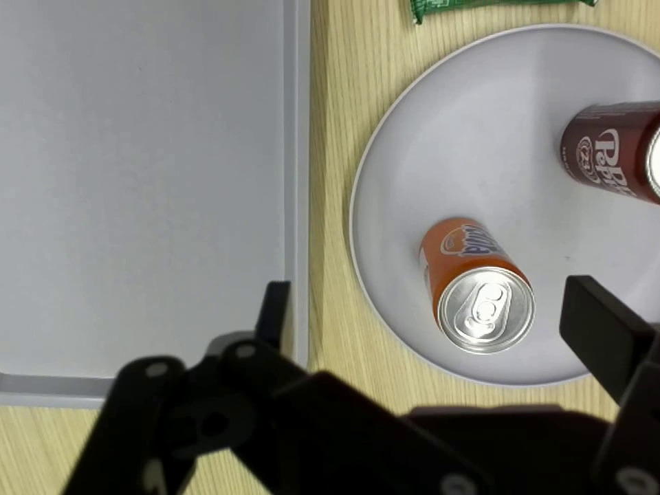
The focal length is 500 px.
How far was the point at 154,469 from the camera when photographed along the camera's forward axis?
85 millimetres

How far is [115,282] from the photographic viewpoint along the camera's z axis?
1.312ft

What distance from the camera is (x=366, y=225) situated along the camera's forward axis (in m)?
0.37

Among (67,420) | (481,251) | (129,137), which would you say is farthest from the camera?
(67,420)

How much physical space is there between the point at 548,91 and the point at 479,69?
0.05 meters

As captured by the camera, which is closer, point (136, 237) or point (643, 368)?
point (643, 368)

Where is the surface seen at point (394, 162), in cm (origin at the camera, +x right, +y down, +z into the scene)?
(4.7, -6.1, 36.0)

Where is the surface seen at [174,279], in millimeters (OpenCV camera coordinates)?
(-122, 25, 397)

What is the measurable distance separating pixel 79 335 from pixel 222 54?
254 mm

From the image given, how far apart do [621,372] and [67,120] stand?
37.6 centimetres

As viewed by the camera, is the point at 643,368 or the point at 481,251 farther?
the point at 481,251

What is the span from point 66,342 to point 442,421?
1.335ft

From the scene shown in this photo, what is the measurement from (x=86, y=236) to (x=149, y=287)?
6.2cm

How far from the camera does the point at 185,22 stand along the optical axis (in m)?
0.34

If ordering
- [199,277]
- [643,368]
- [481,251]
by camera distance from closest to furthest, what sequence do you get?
[643,368], [481,251], [199,277]

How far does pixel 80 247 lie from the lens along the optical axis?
392 millimetres

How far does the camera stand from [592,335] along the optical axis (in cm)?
14.0

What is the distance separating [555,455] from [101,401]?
1.354 feet

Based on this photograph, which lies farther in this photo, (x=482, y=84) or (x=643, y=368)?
(x=482, y=84)

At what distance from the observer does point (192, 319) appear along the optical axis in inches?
16.00

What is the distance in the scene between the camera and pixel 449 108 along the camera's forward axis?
350 mm

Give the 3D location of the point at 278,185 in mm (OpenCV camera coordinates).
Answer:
(-38, -46, 371)

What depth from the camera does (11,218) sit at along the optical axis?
0.39 metres
